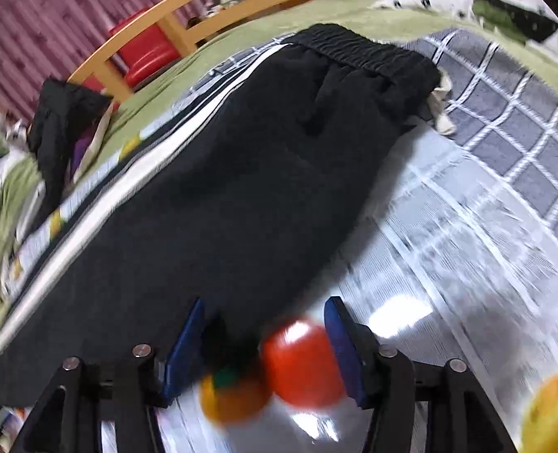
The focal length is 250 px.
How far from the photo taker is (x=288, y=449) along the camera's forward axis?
0.081 m

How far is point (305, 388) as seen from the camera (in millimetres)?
96

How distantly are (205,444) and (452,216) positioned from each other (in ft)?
0.585

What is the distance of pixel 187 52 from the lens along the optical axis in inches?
26.24

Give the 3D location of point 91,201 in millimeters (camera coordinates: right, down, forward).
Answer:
(-243, -36, 265)

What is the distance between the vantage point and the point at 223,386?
112 millimetres

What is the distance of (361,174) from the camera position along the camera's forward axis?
0.445 feet

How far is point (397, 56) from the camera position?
137 millimetres

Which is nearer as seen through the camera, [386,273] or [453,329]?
[453,329]

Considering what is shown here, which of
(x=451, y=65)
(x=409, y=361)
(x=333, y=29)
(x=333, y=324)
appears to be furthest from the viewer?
(x=333, y=29)

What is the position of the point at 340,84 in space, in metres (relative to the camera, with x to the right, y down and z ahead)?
(0.043, -0.096, 0.148)

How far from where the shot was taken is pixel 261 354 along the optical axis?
0.115 meters

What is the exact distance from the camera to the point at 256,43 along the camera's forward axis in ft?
1.608

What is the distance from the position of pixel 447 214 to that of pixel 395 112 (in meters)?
0.071

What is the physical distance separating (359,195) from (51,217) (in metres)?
0.596

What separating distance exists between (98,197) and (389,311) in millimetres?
330

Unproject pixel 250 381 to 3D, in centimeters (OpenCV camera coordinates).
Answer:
(-1.3, 7.6, 10.8)

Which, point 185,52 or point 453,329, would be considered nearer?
point 453,329

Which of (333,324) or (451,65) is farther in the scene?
(451,65)

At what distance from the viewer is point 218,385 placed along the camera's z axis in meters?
0.113

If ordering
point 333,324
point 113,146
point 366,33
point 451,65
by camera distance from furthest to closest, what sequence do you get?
point 113,146 > point 366,33 > point 451,65 > point 333,324

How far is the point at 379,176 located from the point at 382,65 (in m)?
0.082

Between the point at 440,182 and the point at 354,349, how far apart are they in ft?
0.344
